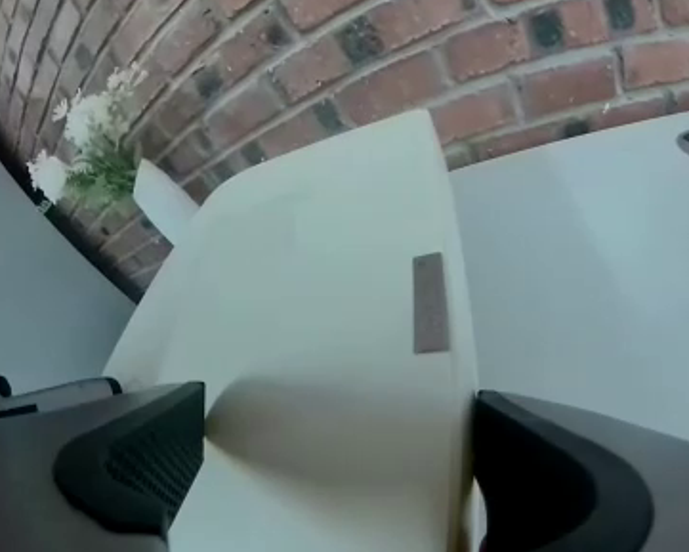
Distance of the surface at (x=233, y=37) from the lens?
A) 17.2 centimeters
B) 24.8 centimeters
B
